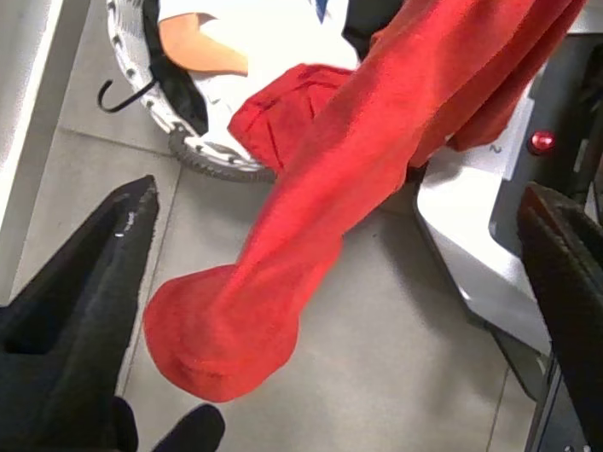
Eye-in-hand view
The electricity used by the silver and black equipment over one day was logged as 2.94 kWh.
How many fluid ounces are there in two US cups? Two US cups hold 16 US fluid ounces.
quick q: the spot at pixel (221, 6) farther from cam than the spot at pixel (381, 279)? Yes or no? no
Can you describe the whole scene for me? A long piece of red fabric hangs above a grey tiled floor, with dark gripper parts at both sides of the view. Behind it is a white, patterned basket holding pale cloth items and something orange, with a small black hook at its side. On the right is a silver and black piece of equipment with a red button or light.
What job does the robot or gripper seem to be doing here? Handling laundry or clothes
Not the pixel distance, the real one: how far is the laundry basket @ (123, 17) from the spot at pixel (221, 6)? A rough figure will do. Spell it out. twelve centimetres
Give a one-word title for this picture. Laundry
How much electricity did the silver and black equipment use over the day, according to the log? The log says it used 2.94 kWh over the day.
